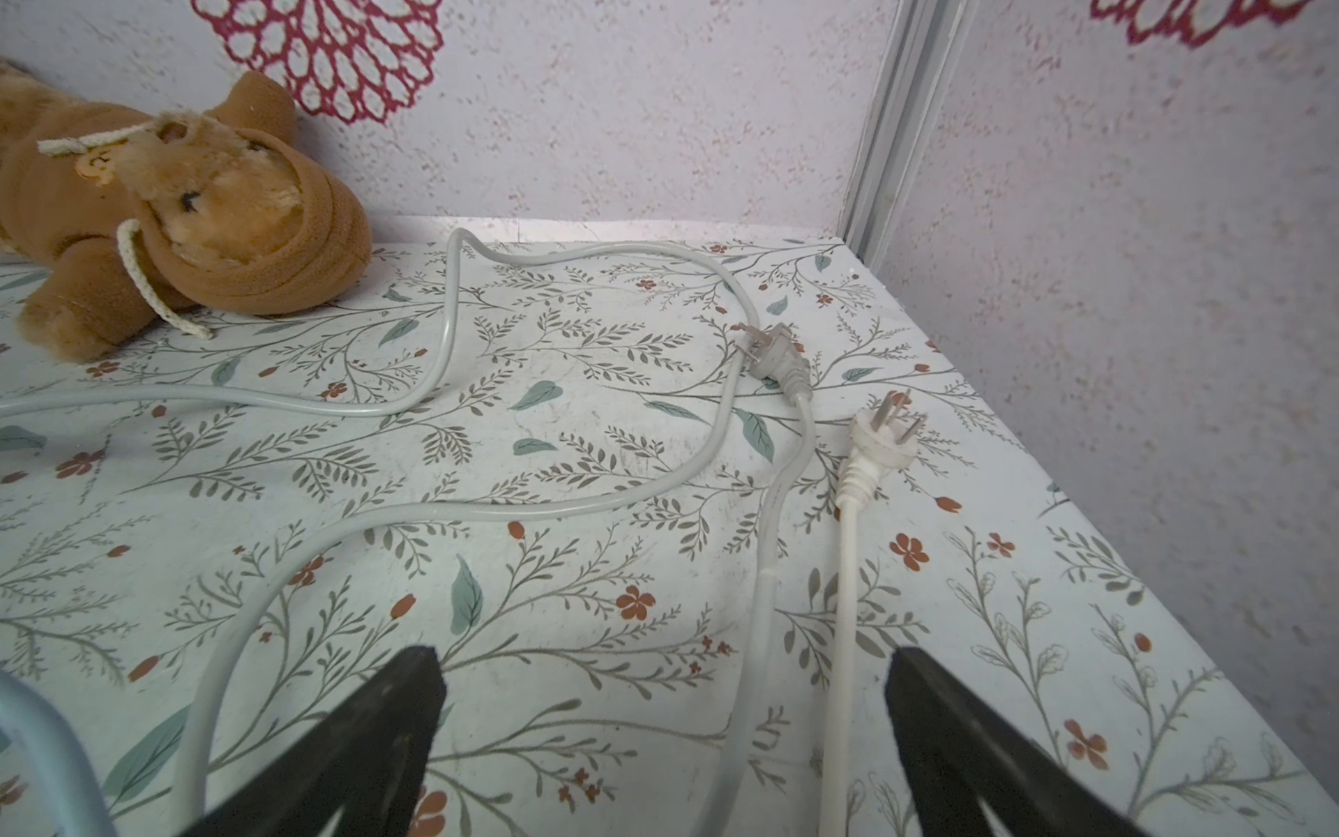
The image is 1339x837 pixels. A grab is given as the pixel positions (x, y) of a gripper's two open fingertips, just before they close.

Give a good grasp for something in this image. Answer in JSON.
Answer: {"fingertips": [[809, 534], [881, 568]]}

